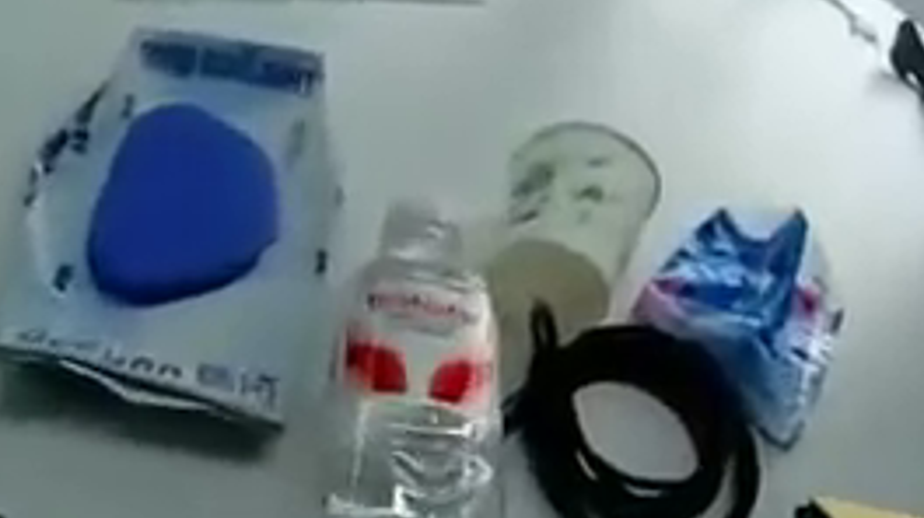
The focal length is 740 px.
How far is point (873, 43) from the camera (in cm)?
102.6
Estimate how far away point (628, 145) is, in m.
0.33
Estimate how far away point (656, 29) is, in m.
0.67
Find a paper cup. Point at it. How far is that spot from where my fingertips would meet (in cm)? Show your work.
Where the fingertips would meet: pixel (363, 492), depth ≈ 12.4 cm
Paper cup: pixel (582, 183), depth ≈ 30.5 cm
Ahead = object depth − fingertip depth = 30.5 − 12.4 = 18.1 cm
Right of the fingertips ≈ 8.9 cm
Down from the fingertips ≈ -6.0 cm
Total distance = √(ahead² + right² + down²) = √(18.1² + 8.9² + (-6.0)²) = 21.0 cm
